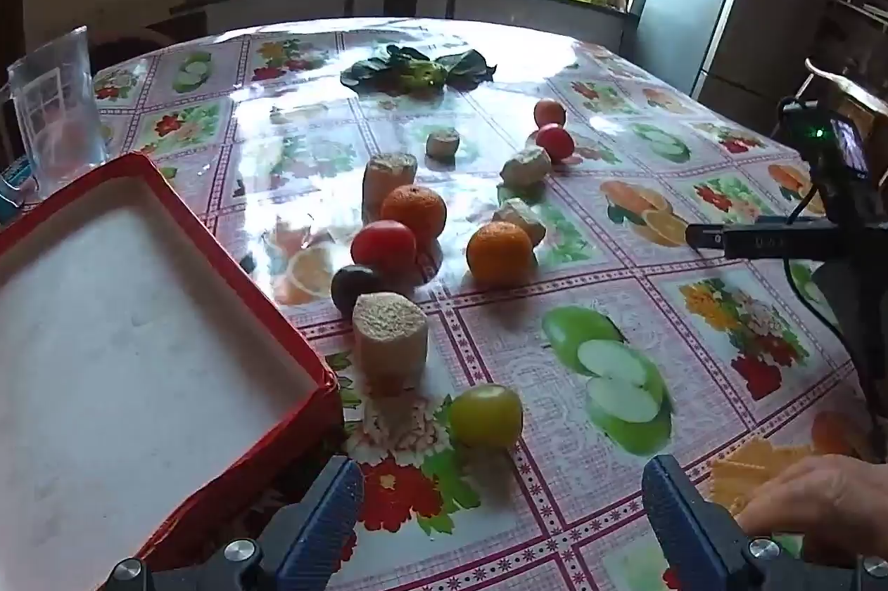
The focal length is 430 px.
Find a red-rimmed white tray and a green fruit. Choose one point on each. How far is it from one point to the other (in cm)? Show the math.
Red-rimmed white tray: at (137, 389), depth ≈ 14.1 cm
Green fruit: at (485, 415), depth ≈ 15.7 cm
Offset across the image ≈ 15.5 cm
Depth offset = 15.7 − 14.1 = 1.6 cm
Total distance = √(offset across the image² + depth offset²) = √(15.5² + 1.6²) = 15.6 cm
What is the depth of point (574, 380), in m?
0.198
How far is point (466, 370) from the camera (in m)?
0.190
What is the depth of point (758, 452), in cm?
19.0
